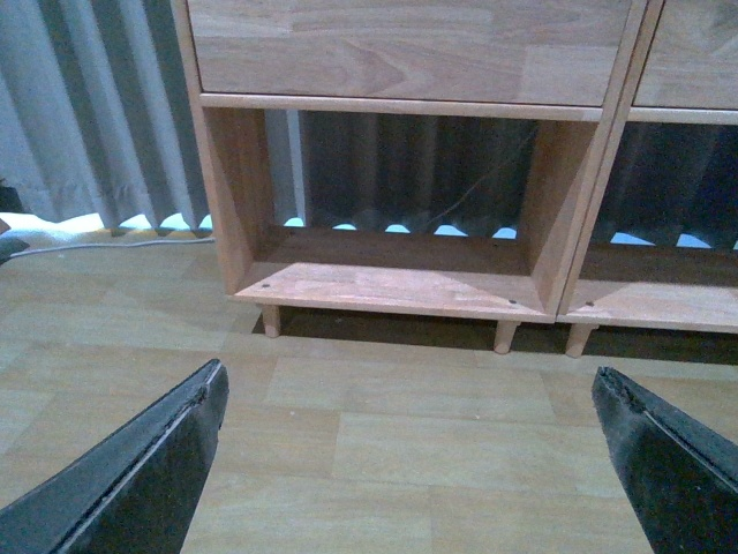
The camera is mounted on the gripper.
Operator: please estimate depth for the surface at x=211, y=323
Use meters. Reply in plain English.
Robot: Its depth is about 0.936 metres.
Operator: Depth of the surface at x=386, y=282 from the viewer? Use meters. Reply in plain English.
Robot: Maybe 0.850 metres.
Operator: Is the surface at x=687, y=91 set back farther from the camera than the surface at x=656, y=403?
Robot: yep
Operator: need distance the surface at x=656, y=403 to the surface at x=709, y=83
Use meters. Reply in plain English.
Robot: Just about 0.667 metres.
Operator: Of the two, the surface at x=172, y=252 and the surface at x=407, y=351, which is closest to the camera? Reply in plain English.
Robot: The surface at x=407, y=351, by the look of it.
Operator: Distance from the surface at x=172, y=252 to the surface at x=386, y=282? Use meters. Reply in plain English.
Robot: Estimated: 0.598 metres.
